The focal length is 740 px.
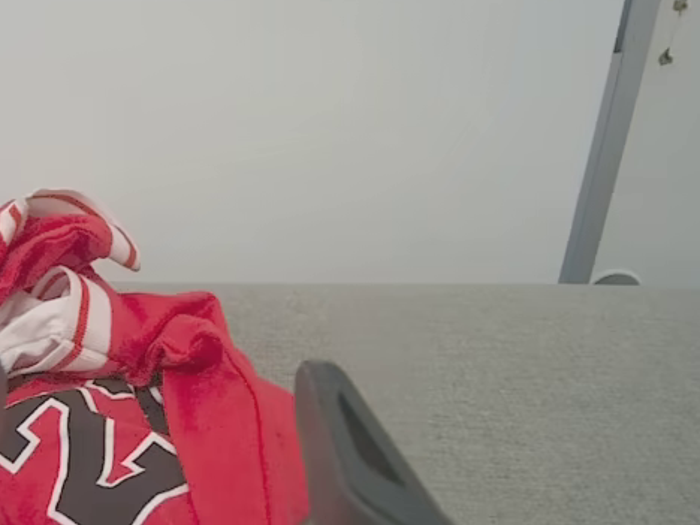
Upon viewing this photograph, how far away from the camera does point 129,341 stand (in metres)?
0.286

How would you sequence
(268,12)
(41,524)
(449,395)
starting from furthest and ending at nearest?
(268,12), (449,395), (41,524)

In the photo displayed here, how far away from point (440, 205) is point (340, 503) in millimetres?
569

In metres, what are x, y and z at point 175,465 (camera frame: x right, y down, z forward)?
(-0.057, 0.068, 0.239)

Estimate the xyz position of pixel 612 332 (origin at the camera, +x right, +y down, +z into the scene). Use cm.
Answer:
(12.4, 3.6, 40.9)

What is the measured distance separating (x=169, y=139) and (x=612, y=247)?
38.6 centimetres

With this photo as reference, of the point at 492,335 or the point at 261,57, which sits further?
the point at 261,57

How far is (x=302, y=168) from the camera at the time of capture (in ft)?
1.999

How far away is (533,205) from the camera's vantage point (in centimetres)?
66.9

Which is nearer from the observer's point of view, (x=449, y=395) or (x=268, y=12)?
(x=449, y=395)

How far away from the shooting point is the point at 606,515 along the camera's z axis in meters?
0.269

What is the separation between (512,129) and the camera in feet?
2.094

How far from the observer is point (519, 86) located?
0.626 m

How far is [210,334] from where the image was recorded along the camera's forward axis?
0.893 ft

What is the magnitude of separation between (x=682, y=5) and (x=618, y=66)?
0.058 meters

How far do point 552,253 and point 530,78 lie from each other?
15.1cm

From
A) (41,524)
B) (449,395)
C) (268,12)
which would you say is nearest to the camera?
(41,524)

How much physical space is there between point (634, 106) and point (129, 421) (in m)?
0.529

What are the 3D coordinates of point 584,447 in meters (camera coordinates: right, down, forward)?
(0.084, 0.070, 0.304)

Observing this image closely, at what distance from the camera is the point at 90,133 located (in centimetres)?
55.7

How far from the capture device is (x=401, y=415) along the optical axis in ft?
1.035

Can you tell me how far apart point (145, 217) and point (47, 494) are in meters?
0.390

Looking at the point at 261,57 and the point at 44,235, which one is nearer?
the point at 44,235
